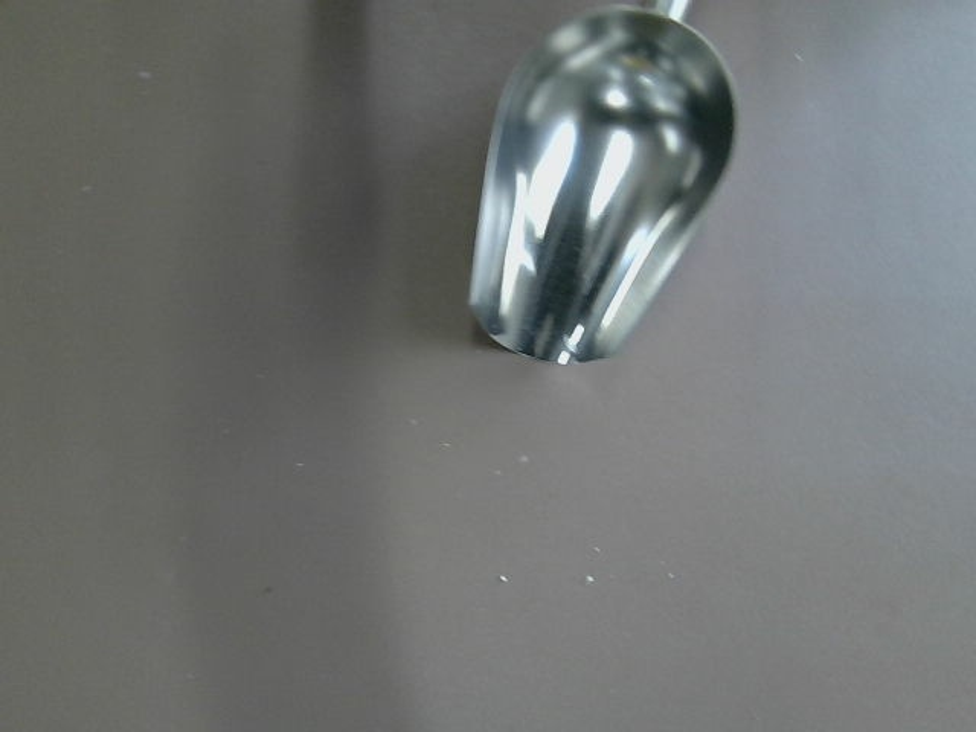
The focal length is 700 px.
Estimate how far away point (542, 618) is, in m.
0.325
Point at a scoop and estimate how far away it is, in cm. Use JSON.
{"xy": [615, 121], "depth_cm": 30.5}
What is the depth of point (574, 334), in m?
0.314
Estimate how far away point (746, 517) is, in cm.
33.0
